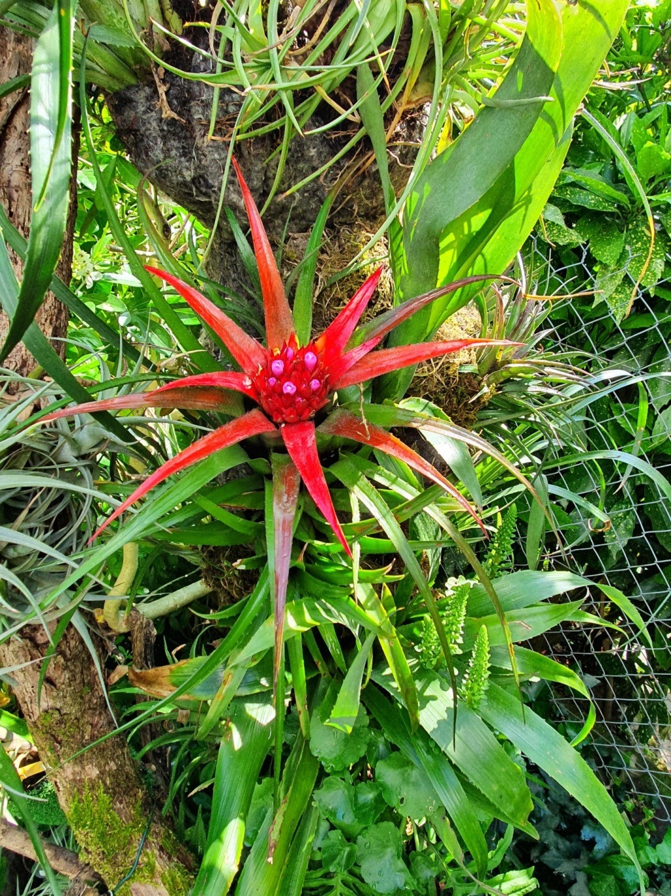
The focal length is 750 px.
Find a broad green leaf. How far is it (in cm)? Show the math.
Position in the image: (555, 763)
Opposite edges: (487, 689), (643, 890)
Span in the image = √((643 - 487)² + (890 - 689)²) = 254 px
Physical span ≈ 17.4 cm
Depth = focal length × physical span / span in the image = 750 × 17.4 / 254 = 51.4 cm
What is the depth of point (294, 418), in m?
0.466
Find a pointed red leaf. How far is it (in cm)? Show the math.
Position in the image: (283, 540)
Opposite edges: (276, 687), (284, 454)
Span in the image = √((284 - 276)² + (687 - 454)²) = 233 px
Physical span ≈ 13.3 cm
Depth = focal length × physical span / span in the image = 750 × 13.3 / 233 = 42.8 cm
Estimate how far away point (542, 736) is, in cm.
52.0
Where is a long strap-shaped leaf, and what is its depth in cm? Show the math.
Position in the image: (398, 543)
Opposite edges: (345, 457), (455, 729)
Span in the image = √((455 - 345)² + (729 - 457)²) = 293 px
Physical span ≈ 17.8 cm
Depth = focal length × physical span / span in the image = 750 × 17.8 / 293 = 45.6 cm
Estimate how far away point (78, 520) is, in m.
0.512
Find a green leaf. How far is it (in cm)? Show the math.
Position in the image: (131, 252)
Opposite edges: (82, 54), (198, 368)
Span in the image = √((198 - 82)² + (368 - 54)²) = 335 px
Physical span ≈ 21.8 cm
Depth = focal length × physical span / span in the image = 750 × 21.8 / 335 = 48.8 cm
